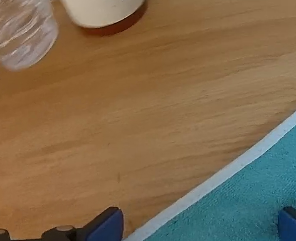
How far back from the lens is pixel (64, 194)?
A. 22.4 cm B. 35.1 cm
A
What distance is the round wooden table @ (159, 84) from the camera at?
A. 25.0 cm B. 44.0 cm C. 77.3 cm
A
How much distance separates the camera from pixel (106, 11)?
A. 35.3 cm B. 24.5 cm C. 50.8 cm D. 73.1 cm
B
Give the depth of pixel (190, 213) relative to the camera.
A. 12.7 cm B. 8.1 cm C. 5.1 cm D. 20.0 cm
D
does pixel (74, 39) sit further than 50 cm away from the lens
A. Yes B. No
B
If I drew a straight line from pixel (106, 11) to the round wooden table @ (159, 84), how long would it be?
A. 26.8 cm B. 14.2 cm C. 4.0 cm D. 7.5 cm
D
